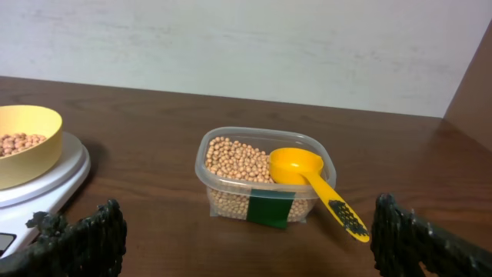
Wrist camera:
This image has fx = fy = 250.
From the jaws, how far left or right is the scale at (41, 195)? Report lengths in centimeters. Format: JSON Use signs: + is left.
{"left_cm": 22.3}
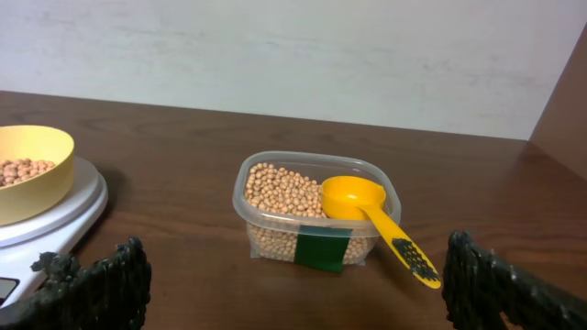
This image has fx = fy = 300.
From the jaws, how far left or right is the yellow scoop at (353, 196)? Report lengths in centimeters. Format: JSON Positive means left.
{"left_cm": -6.2}
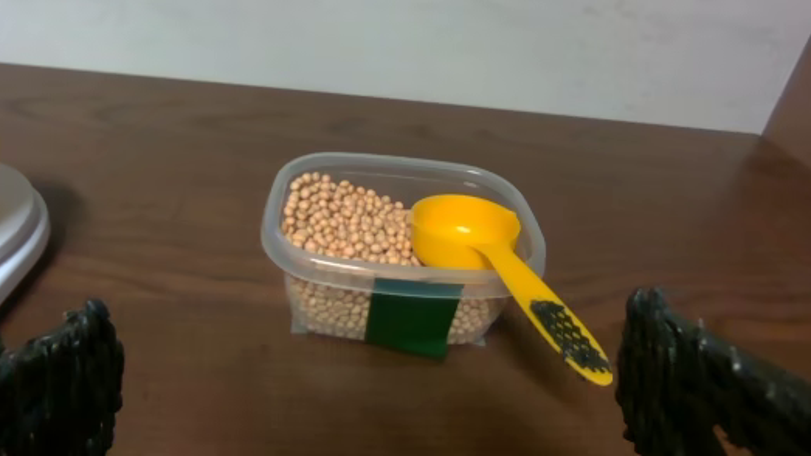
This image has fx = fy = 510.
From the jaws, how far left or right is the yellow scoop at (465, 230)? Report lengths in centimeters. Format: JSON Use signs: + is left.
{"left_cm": -6.2}
